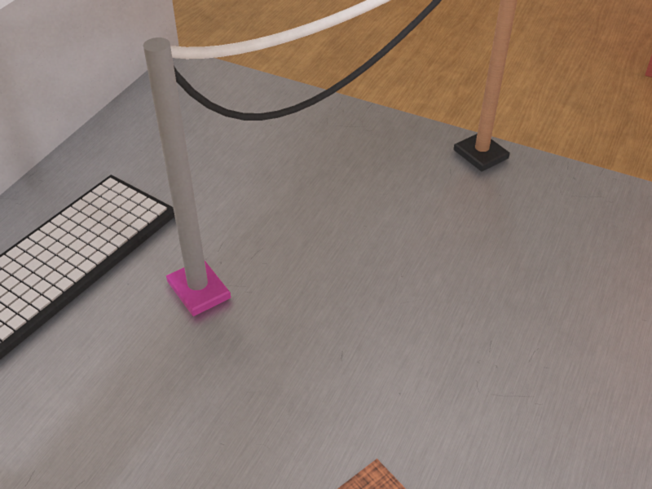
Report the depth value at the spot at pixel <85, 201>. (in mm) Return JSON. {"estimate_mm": 1104}
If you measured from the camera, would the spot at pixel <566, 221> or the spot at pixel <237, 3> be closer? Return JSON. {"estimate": "spot at pixel <566, 221>"}
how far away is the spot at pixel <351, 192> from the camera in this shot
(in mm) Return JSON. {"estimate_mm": 1140}
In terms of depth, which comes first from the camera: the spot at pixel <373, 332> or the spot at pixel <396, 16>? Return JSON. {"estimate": "spot at pixel <373, 332>"}
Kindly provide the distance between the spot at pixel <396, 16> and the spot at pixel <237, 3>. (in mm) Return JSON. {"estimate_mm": 592}
